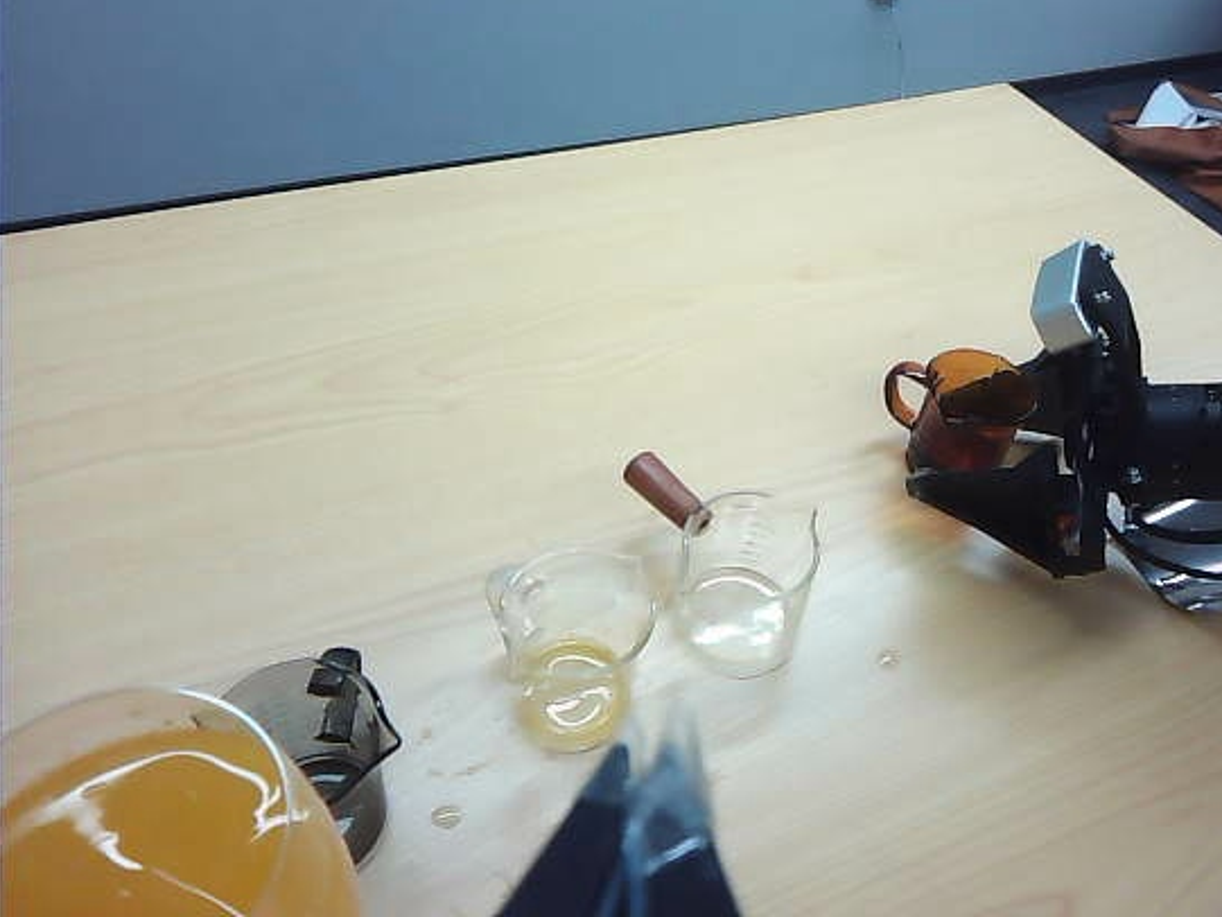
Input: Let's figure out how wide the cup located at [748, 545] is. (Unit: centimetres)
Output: 6.1
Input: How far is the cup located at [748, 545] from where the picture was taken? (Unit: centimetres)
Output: 51.0
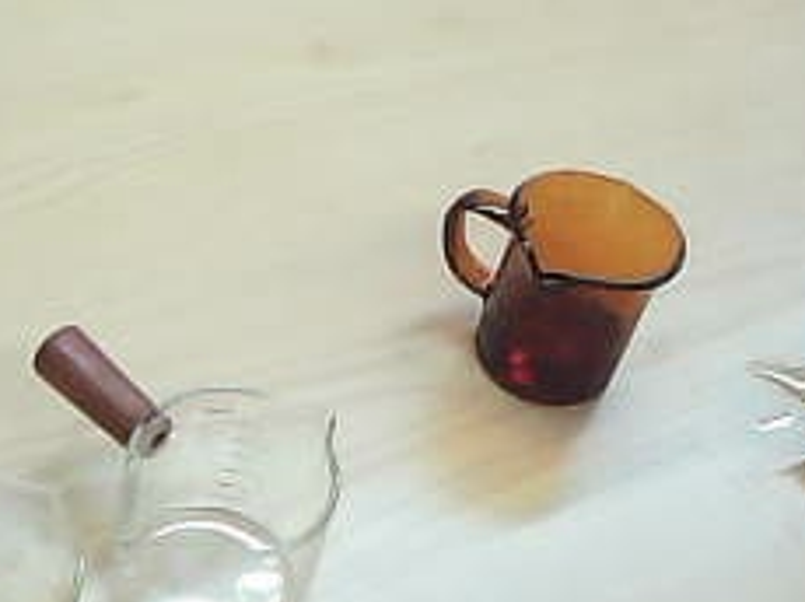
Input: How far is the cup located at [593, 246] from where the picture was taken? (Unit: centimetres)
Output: 51.6
